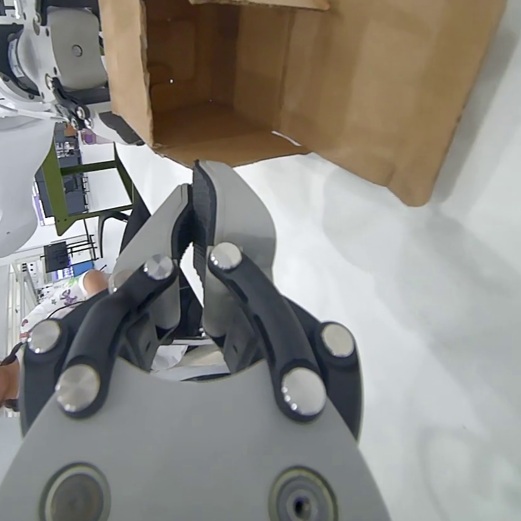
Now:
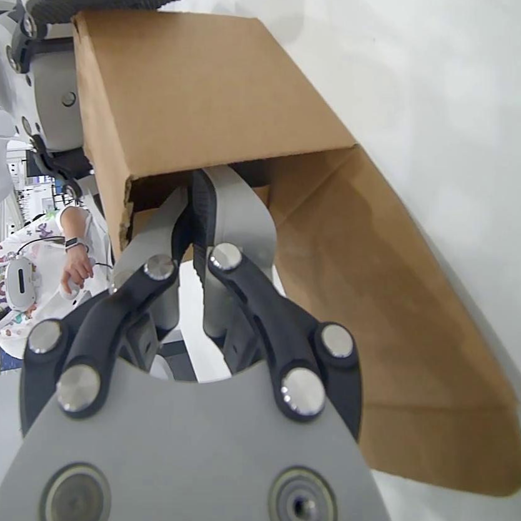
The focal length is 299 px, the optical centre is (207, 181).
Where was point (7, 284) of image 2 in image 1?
hidden
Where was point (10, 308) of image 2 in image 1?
hidden
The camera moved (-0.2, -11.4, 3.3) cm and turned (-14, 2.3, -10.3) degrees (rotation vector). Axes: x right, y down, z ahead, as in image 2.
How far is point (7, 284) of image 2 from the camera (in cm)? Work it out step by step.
Match in image 1: hidden, so can't triangulate
Estimated depth ≈ 85.6 cm
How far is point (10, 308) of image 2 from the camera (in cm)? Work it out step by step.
Match in image 1: hidden, so can't triangulate
Estimated depth ≈ 88.8 cm
